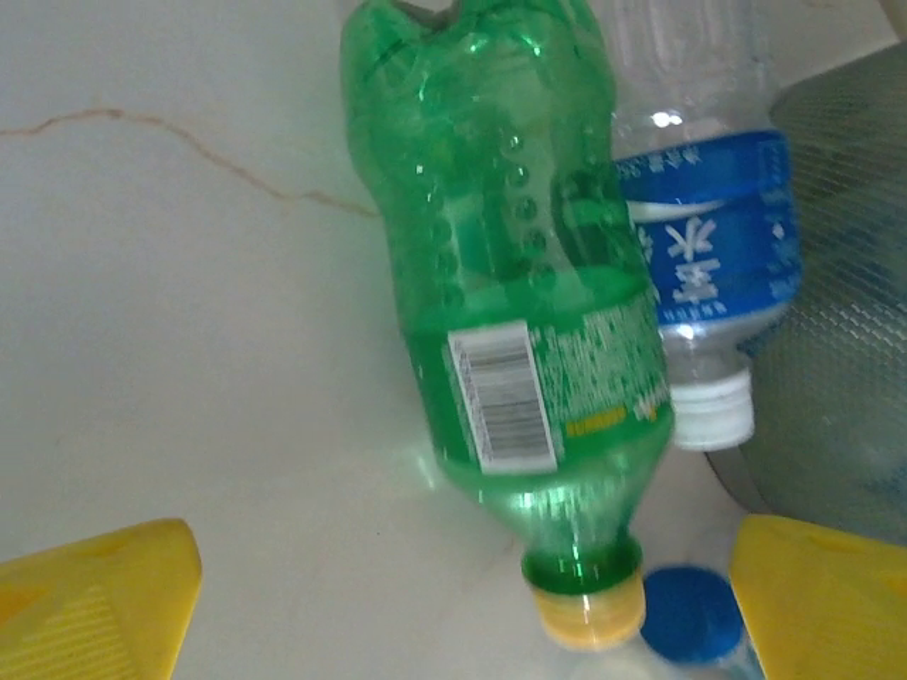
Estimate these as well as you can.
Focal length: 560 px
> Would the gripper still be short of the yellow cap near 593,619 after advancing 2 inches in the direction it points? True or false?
False.
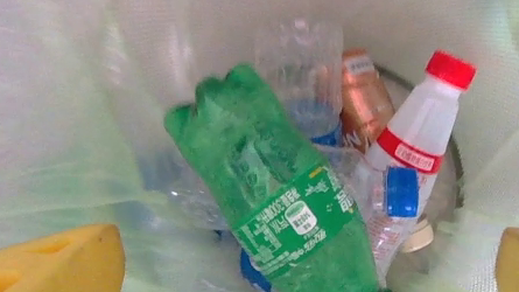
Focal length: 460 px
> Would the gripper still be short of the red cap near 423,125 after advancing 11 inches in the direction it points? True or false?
False.
